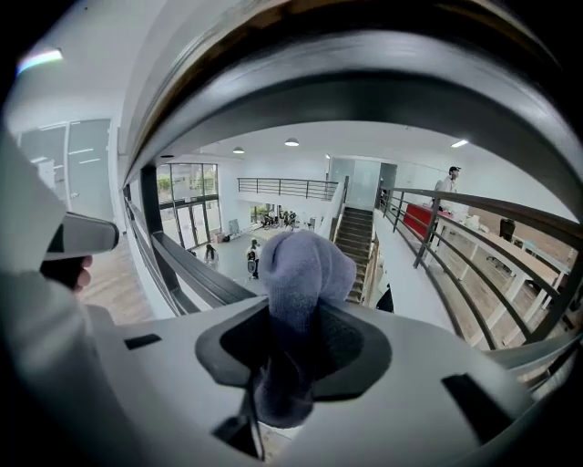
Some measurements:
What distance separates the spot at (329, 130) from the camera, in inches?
roughly 207.2 inches

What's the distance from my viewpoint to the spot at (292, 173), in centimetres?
roughly 714.8 centimetres

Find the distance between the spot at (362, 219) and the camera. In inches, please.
roughly 213.2 inches

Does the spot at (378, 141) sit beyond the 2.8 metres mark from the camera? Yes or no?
yes

